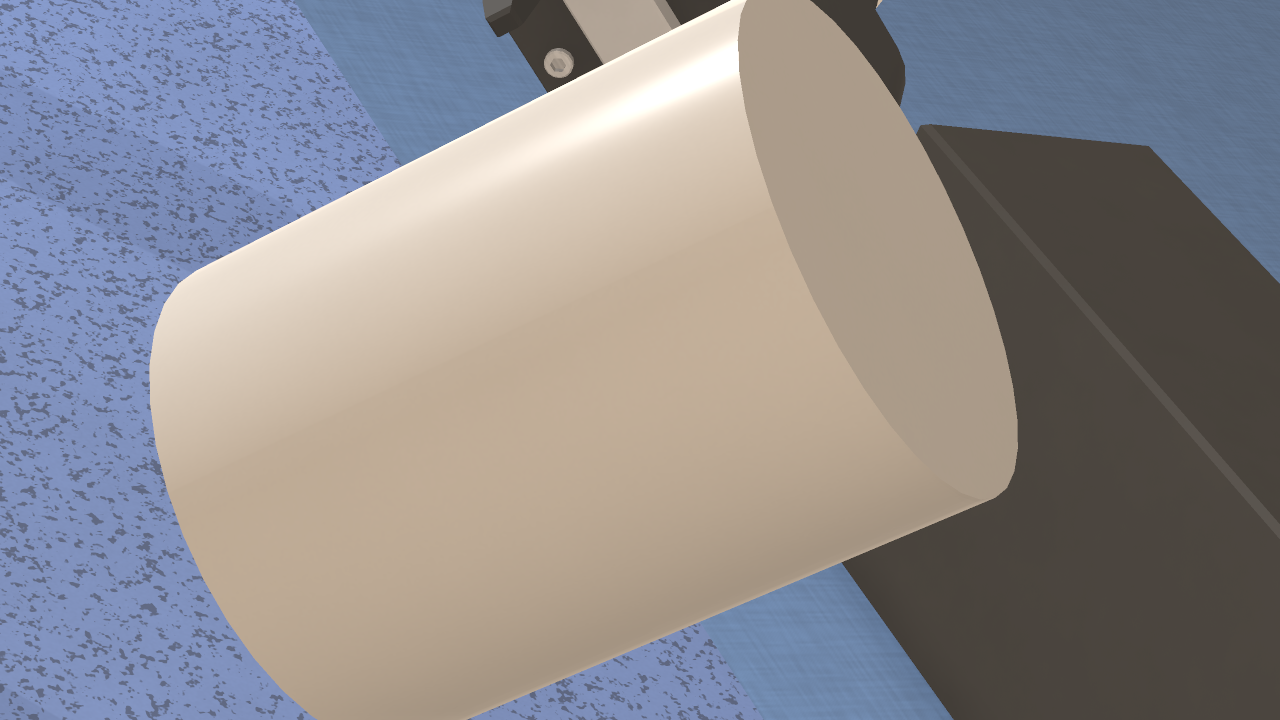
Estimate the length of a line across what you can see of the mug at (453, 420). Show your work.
Physical size: about 12.1 cm
Opposite edges: (183, 535), (954, 210)
Size in the image = sqrt((954 - 183)^2 + (535 - 210)^2) = 837 px
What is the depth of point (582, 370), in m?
0.403
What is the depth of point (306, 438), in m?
0.420
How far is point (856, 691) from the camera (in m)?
1.999
